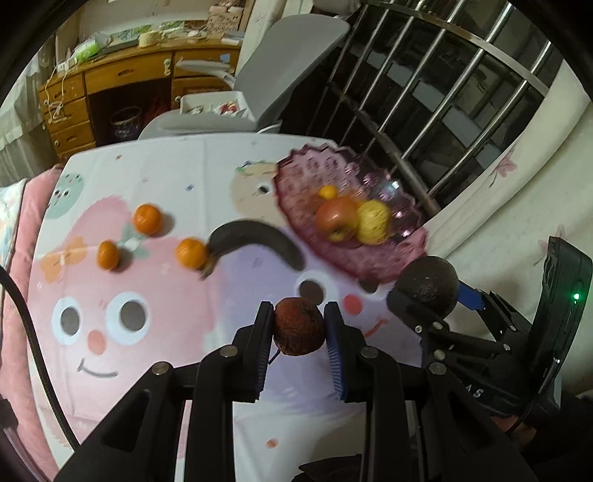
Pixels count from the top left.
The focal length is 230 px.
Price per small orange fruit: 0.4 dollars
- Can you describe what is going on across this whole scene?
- A black two-fingered gripper is positioned around a dark, reddish-brown round fruit above a table with a cartoon-patterned cover. Other fruit lies on the table and in a scalloped glass bowl. Behind it are a grey chair, a wooden desk and a window with metal bars.
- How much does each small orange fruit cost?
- Each small orange fruit costs 0.4 dollars.
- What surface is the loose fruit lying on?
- A table with a cartoon-print cover
- How far does the cloth-covered table at (155, 159) sit from the small wrinkled brown fruit at (298, 326)?
- About 41.7 centimeters apart.
- Of the cloth-covered table at (155, 159) and the avocado at (430, 287), is the latter farther from the camera? (yes/no)
- no
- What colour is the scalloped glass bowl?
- The bowl is pink.
- Please compare the surface at (356, 249) and the grey chair at (281, 66) and say which is nearer to the camera.
- The surface at (356, 249) sits closer.
- Please tell me the depth of the surface at (350, 218) as seen from the camera.
- 31.8 centimeters.
